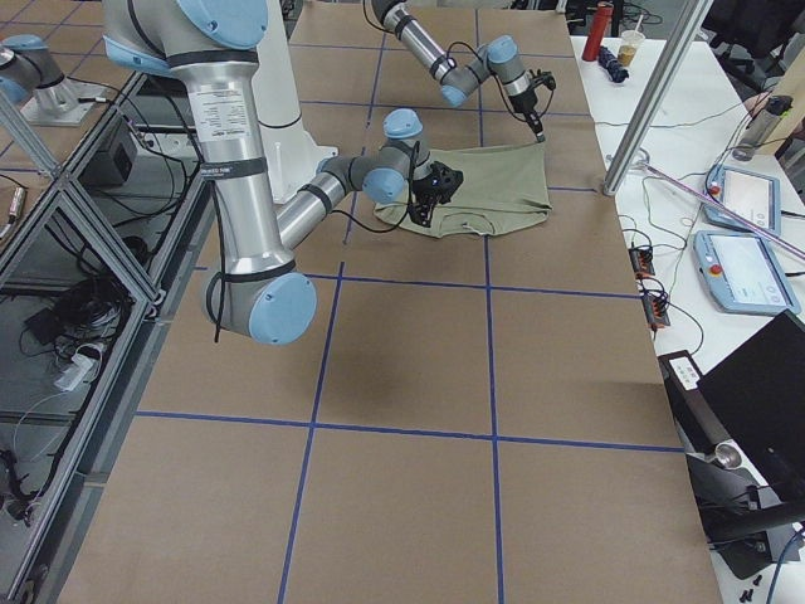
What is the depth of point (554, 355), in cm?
112.1
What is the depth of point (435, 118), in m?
1.656
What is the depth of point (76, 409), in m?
1.784
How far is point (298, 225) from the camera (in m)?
0.908
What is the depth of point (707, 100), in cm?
192.8
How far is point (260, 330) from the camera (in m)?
0.692
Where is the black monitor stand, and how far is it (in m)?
(736, 515), 0.973 m
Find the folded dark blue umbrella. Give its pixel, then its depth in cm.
(606, 59), 203.2 cm
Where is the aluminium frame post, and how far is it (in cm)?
(691, 20), 101.6 cm
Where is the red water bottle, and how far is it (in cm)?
(600, 20), 194.7 cm
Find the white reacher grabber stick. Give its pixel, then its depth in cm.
(708, 201), 152.6 cm
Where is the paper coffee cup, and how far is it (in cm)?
(632, 40), 201.0 cm
